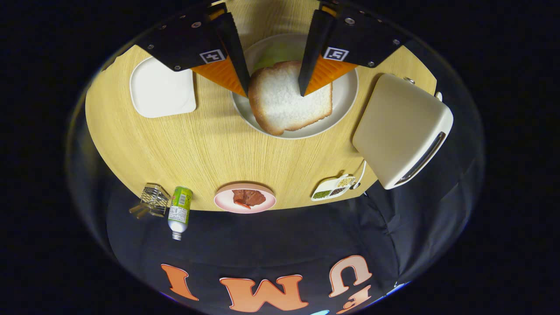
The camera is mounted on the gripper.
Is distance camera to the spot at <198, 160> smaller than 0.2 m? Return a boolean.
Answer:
False
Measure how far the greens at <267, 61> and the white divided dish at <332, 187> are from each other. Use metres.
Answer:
0.474 m
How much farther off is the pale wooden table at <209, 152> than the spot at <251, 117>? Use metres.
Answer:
0.069 m
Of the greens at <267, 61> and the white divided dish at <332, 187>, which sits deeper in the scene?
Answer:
The white divided dish
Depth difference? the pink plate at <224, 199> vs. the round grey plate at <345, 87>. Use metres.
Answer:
0.252 m
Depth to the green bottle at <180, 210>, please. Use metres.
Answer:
0.308 m
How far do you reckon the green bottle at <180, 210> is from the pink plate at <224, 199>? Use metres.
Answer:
0.167 m
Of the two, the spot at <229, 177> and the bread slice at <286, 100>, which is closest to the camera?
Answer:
The bread slice at <286, 100>
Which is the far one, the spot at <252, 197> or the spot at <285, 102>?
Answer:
The spot at <252, 197>
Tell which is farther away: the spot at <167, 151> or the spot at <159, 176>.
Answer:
The spot at <159, 176>
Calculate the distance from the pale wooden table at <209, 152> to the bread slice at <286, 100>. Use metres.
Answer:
0.221 m
